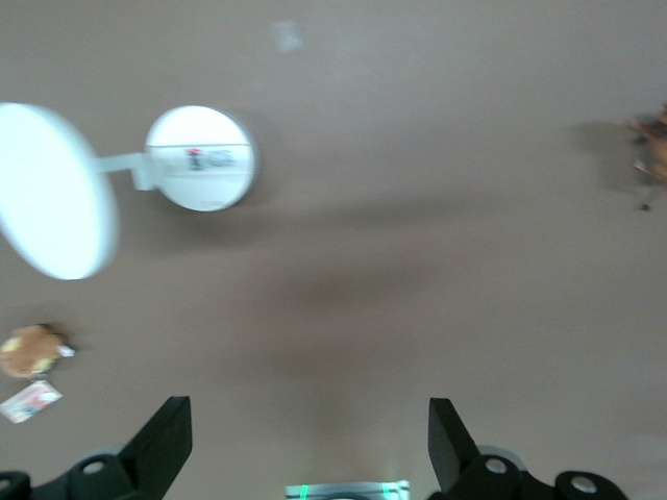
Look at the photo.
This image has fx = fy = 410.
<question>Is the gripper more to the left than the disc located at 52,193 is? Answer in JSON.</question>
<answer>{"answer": false}</answer>
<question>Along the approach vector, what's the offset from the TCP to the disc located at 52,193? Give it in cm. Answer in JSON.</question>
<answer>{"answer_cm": 10.5}</answer>
